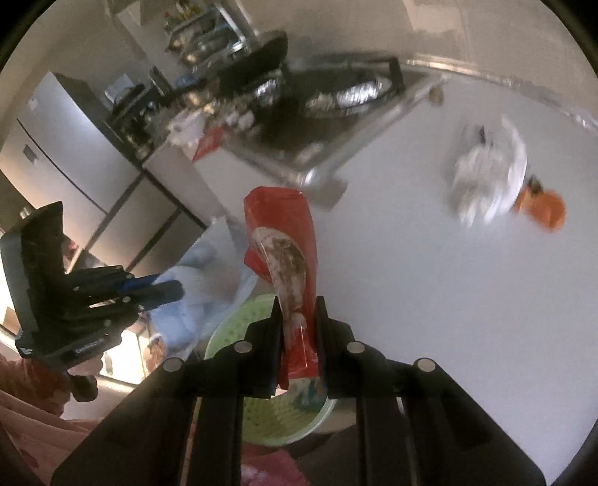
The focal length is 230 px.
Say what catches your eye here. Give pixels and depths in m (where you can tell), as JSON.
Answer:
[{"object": "gas hob", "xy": [336, 97], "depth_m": 0.347}, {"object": "red snack wrapper", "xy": [284, 239], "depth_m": 0.110}, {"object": "orange lid", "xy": [542, 208]}, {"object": "plate", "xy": [490, 180], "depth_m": 0.146}, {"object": "blue cloth", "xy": [194, 292], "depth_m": 0.173}, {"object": "white counter", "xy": [411, 280], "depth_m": 0.169}]

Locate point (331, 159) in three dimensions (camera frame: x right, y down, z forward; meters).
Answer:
(0.044, -0.114, 0.284)

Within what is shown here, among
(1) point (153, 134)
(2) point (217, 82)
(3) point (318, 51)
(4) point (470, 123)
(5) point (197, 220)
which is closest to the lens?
(4) point (470, 123)

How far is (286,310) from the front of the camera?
0.327 feet

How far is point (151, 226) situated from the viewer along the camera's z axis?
3.871 feet

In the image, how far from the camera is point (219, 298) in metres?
0.184

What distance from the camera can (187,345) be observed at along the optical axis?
182 millimetres

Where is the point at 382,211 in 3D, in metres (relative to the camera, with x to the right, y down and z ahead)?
(0.084, -0.035, 0.216)

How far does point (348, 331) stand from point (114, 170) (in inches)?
52.37

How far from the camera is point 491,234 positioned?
15.2 centimetres

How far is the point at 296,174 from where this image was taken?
0.293 metres

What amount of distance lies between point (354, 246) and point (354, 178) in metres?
0.094

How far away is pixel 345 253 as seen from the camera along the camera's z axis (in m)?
0.209

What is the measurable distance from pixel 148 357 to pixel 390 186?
4.834 feet

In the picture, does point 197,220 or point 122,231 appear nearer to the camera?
point 122,231

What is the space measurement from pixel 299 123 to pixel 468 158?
0.988ft

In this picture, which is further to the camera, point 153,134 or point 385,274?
point 153,134

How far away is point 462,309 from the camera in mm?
137
